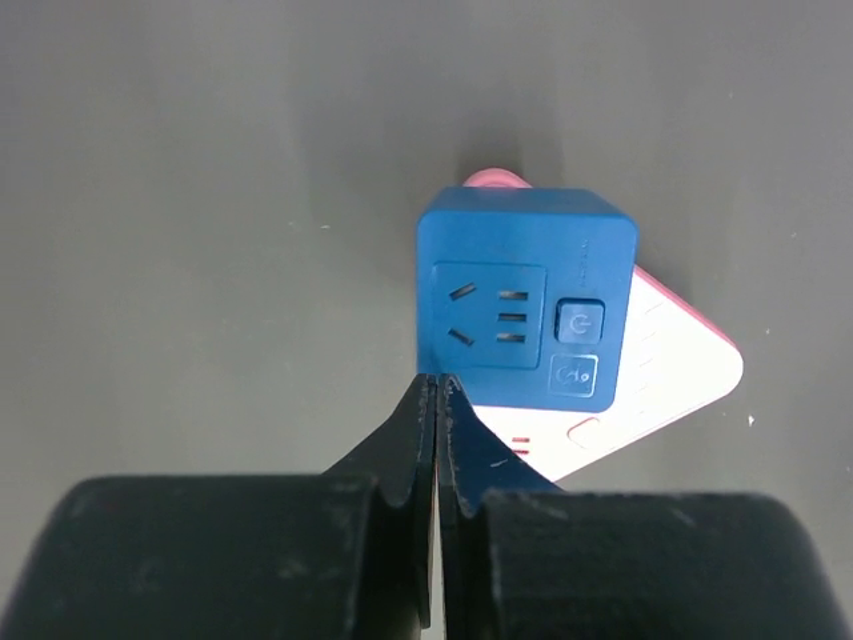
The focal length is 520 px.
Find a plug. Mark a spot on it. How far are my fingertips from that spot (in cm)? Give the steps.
Where the fingertips would meet: pixel (436, 388), depth ≈ 14.9 cm
Plug: pixel (525, 270), depth ≈ 13.8 cm
Forward = object depth − fingertip depth = 13.8 − 14.9 = -1.1 cm
Right of the fingertips ≈ 2.4 cm
Down from the fingertips ≈ -3.3 cm
Total distance = √(forward² + right² + down²) = √((-1.1)² + 2.4² + (-3.3)²) = 4.2 cm
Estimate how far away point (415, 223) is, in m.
0.225
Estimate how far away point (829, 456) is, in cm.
29.5
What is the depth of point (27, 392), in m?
0.234
